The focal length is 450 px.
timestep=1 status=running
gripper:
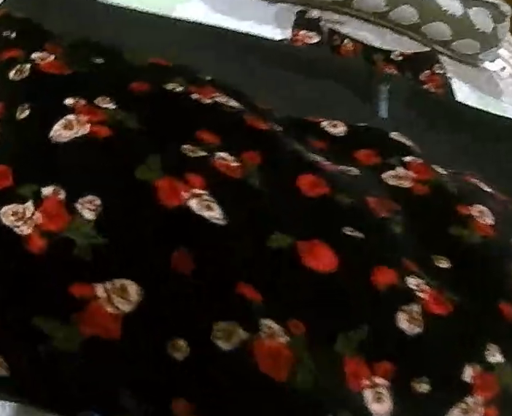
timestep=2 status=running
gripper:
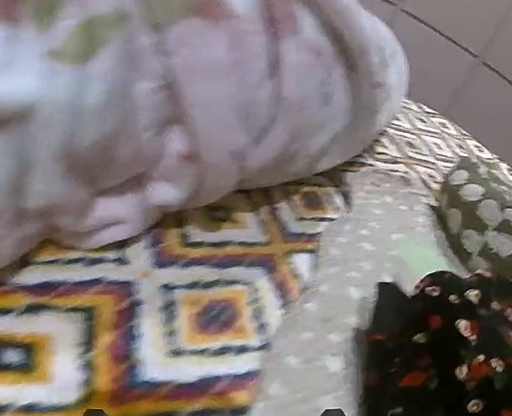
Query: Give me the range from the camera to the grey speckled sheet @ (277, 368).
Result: 29.4cm
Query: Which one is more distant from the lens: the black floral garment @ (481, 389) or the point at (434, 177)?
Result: the point at (434, 177)
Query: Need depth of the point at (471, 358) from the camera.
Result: 25.5cm
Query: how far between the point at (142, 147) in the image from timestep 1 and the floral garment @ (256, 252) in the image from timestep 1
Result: 6.1cm
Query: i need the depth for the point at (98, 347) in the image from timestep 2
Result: 25.7cm
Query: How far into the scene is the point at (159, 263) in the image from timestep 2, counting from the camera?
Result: 33.8cm
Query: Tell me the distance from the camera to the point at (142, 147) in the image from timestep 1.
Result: 16.9cm
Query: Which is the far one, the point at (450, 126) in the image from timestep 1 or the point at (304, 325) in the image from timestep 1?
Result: the point at (450, 126) in the image from timestep 1
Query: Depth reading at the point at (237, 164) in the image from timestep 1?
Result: 18.2cm
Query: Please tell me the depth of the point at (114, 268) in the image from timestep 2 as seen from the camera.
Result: 31.6cm
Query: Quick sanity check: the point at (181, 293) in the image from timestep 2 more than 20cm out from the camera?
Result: yes
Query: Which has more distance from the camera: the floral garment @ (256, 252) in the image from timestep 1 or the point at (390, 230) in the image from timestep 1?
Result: the point at (390, 230) in the image from timestep 1
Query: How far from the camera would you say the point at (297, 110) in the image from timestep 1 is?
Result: 27.2cm
